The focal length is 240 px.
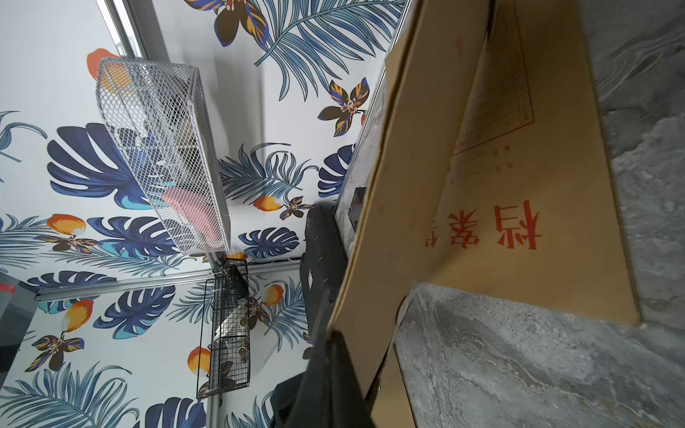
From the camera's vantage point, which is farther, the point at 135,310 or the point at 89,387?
the point at 135,310

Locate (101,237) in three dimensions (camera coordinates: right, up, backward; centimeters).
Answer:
(-63.3, -7.2, -65.8)

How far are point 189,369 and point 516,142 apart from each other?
3.292ft

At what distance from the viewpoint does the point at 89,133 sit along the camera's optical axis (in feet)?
1.439

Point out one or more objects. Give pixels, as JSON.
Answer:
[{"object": "file bag", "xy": [407, 185]}]

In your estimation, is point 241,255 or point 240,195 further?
point 241,255

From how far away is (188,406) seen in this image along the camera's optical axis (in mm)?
728

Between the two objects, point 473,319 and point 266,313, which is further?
point 266,313

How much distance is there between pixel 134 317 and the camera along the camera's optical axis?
2.721 ft

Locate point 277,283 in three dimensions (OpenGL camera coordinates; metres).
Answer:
(-0.227, -0.288, -1.001)

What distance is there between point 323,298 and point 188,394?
1.780 feet

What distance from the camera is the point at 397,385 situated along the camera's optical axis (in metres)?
0.424

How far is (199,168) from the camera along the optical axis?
385mm

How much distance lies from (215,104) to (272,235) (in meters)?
0.504

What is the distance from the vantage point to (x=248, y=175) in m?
0.617

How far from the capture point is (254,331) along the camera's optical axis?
2.902 ft

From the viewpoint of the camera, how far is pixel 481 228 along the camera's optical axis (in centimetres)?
24.8

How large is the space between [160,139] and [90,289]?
0.843 m
